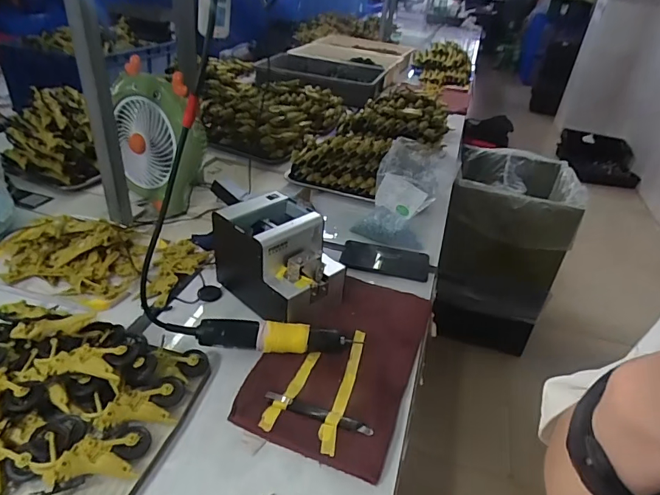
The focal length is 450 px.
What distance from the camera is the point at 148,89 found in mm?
879

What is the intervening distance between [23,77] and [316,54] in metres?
1.176

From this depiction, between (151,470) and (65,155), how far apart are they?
72.1 cm

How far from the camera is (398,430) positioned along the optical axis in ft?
1.839

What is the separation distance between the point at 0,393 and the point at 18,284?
10.50 inches

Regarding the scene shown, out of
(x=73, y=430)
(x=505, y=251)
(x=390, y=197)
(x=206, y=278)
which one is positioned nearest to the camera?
(x=73, y=430)

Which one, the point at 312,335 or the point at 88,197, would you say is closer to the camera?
the point at 312,335

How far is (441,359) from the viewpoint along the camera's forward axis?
1658mm

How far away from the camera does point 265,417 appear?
551mm

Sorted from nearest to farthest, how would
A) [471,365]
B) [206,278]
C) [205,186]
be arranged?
1. [206,278]
2. [205,186]
3. [471,365]

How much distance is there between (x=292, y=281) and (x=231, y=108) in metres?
0.711

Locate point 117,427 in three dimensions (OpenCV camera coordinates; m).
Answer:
(-0.244, 0.206, 0.515)

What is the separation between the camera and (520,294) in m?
1.592

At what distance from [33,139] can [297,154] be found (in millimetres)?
578

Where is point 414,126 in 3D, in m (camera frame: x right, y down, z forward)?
(0.243, -0.349, 1.288)

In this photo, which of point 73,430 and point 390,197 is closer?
point 73,430

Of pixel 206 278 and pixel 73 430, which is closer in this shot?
pixel 73 430

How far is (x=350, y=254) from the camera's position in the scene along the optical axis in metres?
0.876

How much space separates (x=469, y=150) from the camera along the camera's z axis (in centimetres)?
183.2

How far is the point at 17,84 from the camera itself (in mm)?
1509

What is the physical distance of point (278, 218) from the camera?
0.740m

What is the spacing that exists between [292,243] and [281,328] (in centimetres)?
13.0

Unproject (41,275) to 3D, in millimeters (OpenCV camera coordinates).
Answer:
(-463, 44, 721)
